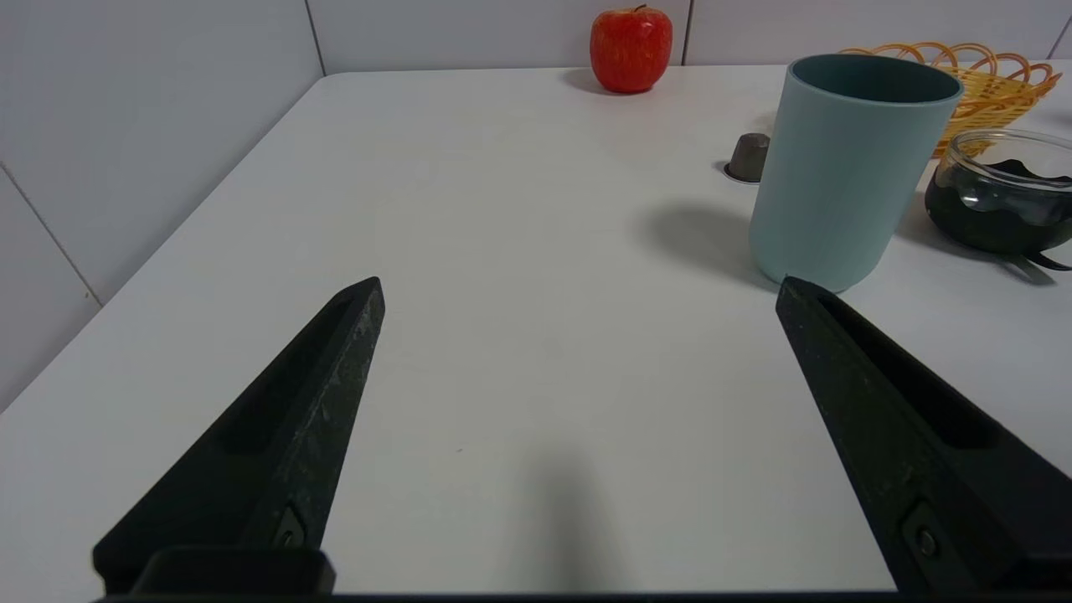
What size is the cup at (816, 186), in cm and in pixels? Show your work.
Physical size ≈ 11.9 cm
Edge pixels: (770, 279), (882, 56)
Size in the image = √((882 − 770)² + (279 − 56)²) = 250 px
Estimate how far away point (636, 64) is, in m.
0.50
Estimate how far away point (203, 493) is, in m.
0.07
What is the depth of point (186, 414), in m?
0.23
